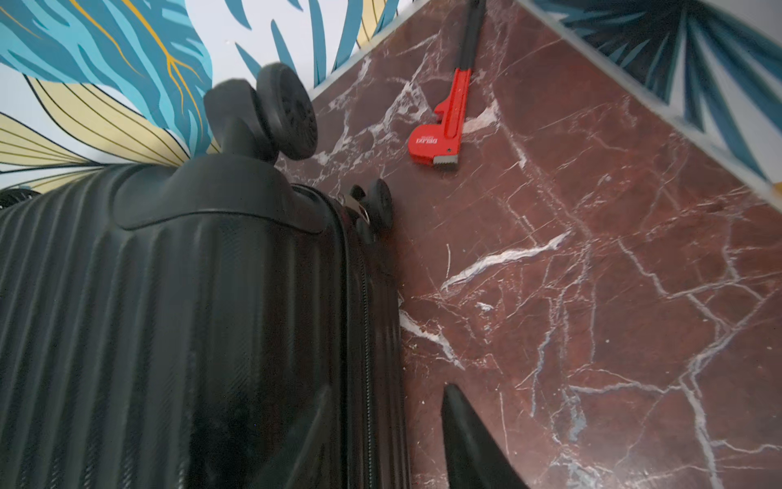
**Is the red pipe wrench still farther away than 200 millimeters along the line the tool tip is pointing? Reply YES or NO.**
YES

**Give me the in-plane correction for aiming the gripper at the red pipe wrench.**
I'd say 55 millimeters to the right and 46 millimeters up.

